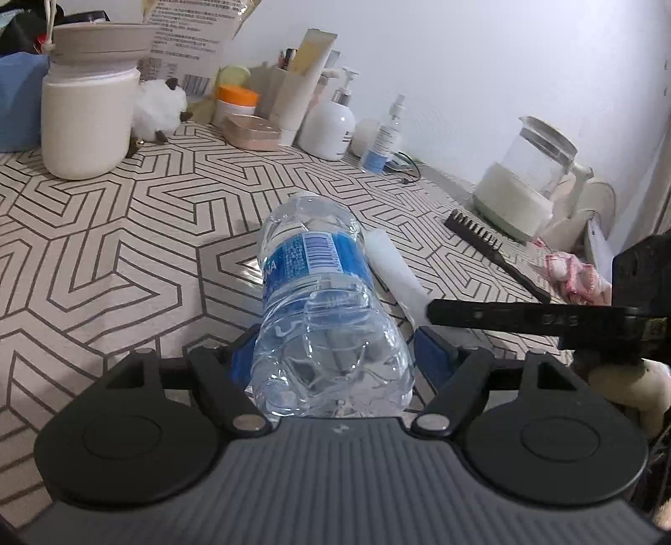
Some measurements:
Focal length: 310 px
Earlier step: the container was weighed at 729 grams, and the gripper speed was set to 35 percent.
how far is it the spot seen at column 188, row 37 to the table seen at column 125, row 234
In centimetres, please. 32.1 centimetres.
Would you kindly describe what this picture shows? A black gripper is positioned around a clear bottle with a blue label on a geometric-patterned surface, with a black comb, a jug and various containers further back.
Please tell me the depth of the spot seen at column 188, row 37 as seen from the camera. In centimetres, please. 31.4 centimetres.
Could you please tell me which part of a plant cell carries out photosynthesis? The chloroplast
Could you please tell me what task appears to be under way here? A gripper seems to be grasping or handling a clear plastic bottle that is lying down.
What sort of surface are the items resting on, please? A light surface with dark geometric lines
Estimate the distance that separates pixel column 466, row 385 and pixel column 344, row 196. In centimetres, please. 35.3 centimetres.
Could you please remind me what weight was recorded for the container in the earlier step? The container's recorded weight was 729 grams.
